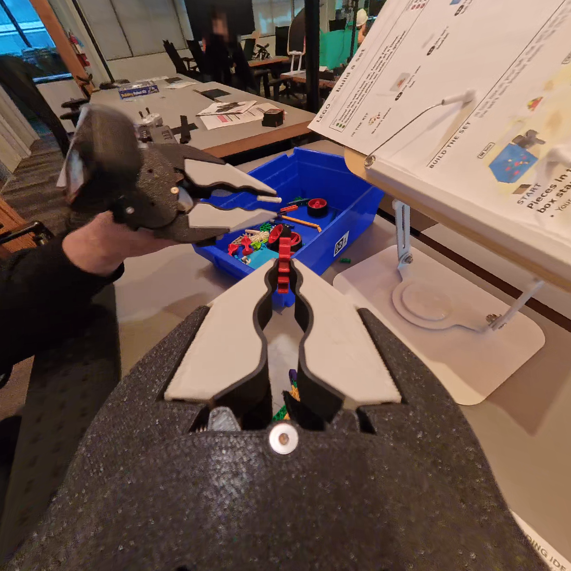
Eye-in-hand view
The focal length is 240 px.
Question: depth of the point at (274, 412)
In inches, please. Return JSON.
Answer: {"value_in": 10.3}

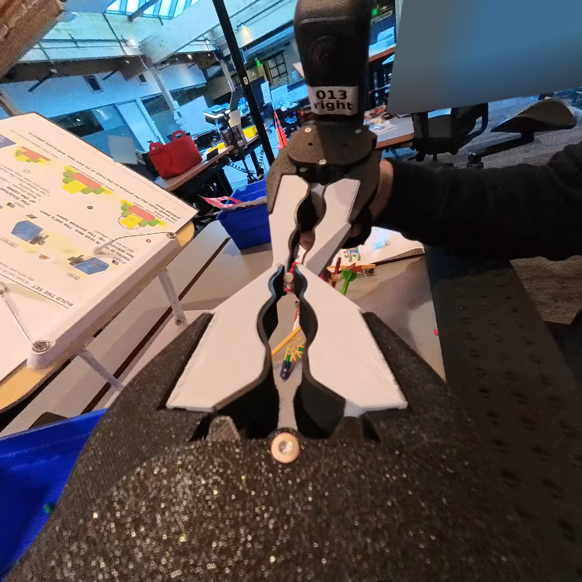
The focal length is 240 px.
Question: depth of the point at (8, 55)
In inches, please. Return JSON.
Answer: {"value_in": 164.7}

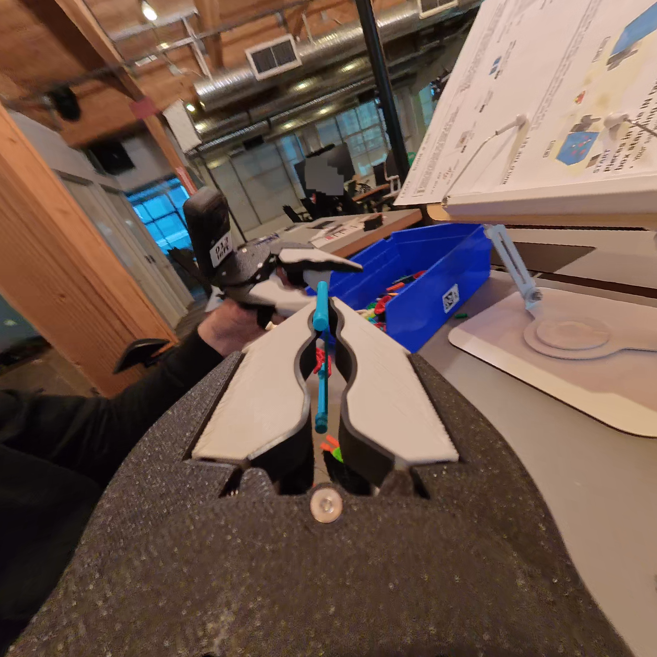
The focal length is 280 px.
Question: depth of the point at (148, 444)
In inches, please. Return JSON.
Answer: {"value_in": 2.6}

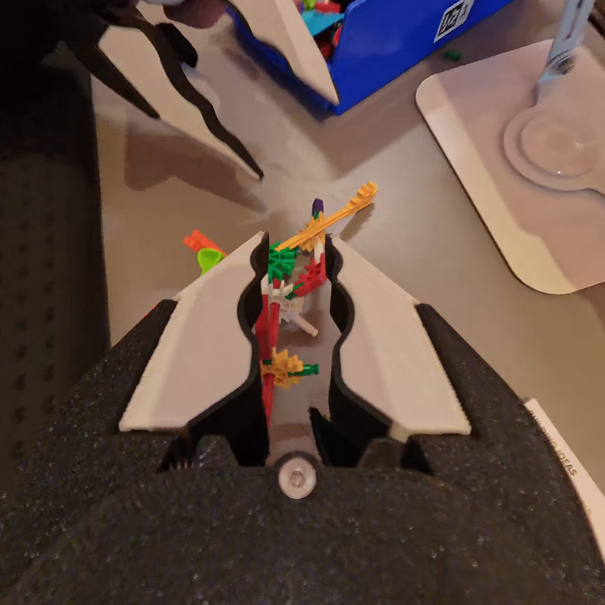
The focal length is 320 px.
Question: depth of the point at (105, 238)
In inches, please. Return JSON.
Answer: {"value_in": 10.9}

